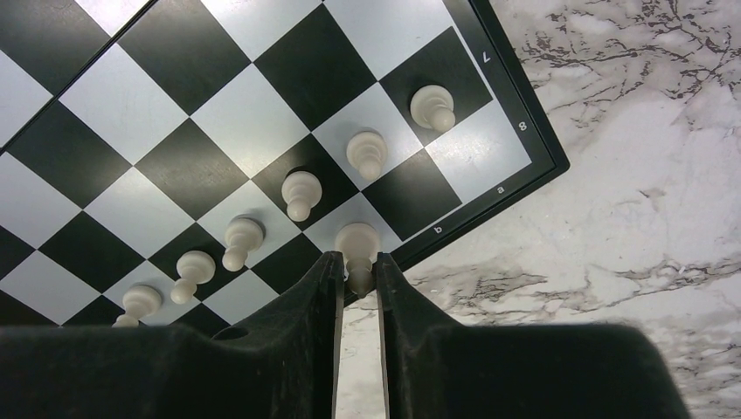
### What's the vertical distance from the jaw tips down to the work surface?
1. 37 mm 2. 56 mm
1

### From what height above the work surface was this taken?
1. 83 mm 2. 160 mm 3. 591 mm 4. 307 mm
2

